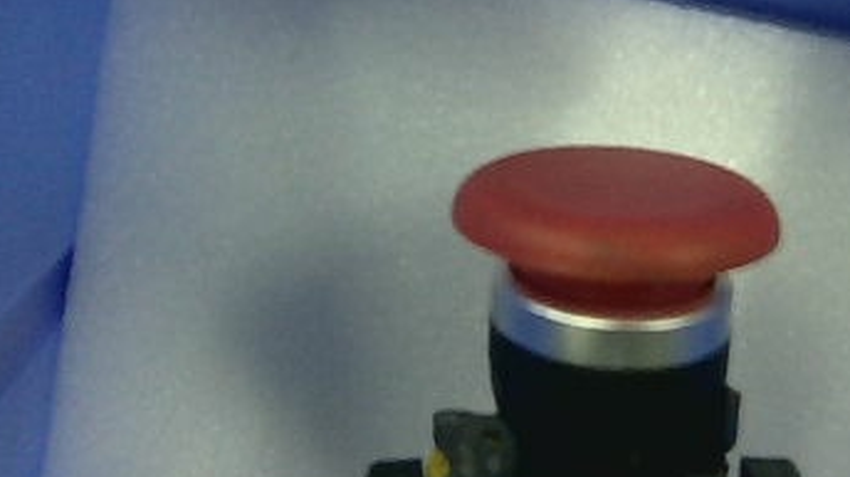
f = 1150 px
sensor-to-red button at 609,231 distance: 128 mm
the red button at 609,231 estimated length: 37 mm
